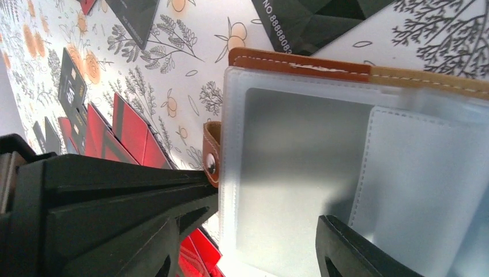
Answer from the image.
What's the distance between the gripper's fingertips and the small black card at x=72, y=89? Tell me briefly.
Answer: 27.4 cm in a straight line.
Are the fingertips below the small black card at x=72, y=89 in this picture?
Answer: Yes.
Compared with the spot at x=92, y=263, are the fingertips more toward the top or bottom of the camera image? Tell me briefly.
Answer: The fingertips are nearer the top of the camera image than the spot at x=92, y=263.
